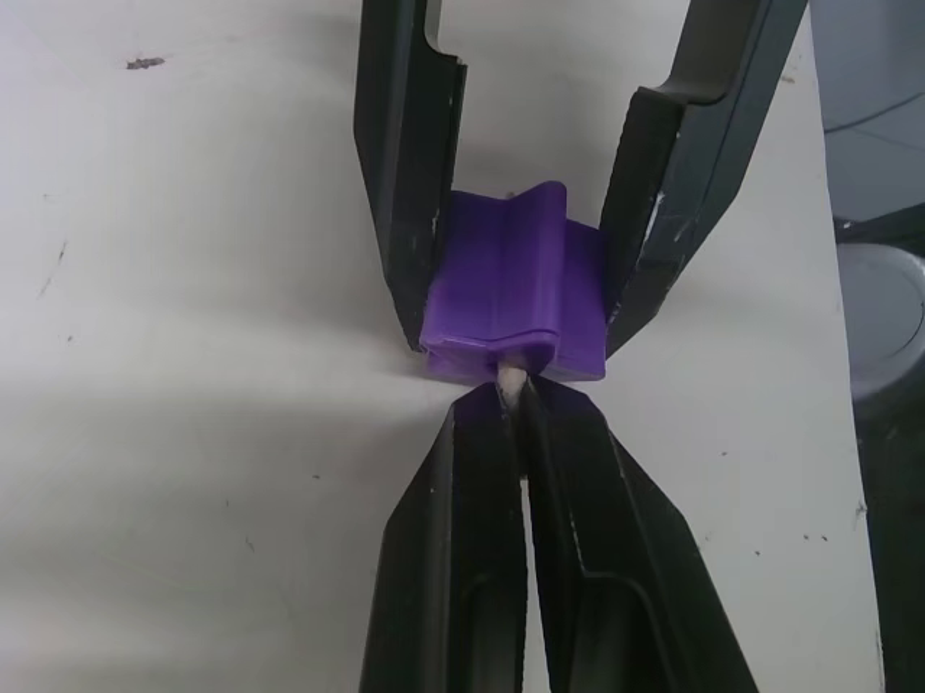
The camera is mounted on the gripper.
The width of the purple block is 3 centimeters.
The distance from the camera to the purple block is 9 centimeters.
